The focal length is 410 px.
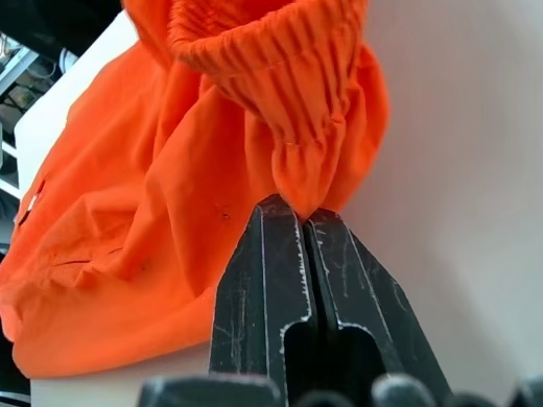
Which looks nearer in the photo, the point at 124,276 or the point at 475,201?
the point at 475,201

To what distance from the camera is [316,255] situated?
0.069 m

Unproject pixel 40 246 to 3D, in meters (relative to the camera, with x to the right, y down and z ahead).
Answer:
(-0.117, 0.022, 0.205)

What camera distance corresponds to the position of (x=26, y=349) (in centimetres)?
19.6

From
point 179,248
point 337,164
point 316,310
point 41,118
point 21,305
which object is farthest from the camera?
point 41,118

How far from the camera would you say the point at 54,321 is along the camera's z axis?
18.8 centimetres

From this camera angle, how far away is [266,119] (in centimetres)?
7.6

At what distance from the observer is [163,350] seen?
13.5 cm

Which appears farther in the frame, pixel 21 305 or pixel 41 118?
pixel 41 118

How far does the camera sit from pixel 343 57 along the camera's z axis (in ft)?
0.230

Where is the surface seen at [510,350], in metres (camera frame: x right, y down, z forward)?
(0.049, 0.030, 0.087)

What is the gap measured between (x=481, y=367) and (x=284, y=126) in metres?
0.065

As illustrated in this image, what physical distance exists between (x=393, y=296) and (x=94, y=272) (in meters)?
0.144

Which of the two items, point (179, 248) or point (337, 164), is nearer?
point (337, 164)

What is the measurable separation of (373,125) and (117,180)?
168mm

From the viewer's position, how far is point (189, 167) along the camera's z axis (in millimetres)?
125

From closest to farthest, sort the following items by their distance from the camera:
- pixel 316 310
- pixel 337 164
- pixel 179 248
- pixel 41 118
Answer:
pixel 316 310, pixel 337 164, pixel 179 248, pixel 41 118

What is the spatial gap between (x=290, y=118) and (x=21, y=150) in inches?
17.29

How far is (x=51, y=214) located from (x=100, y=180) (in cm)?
3.7

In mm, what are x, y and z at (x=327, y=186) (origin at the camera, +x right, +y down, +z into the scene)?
(11, -3, 82)

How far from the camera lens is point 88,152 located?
0.240m

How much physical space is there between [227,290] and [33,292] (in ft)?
0.575

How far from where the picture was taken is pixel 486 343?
0.089 metres
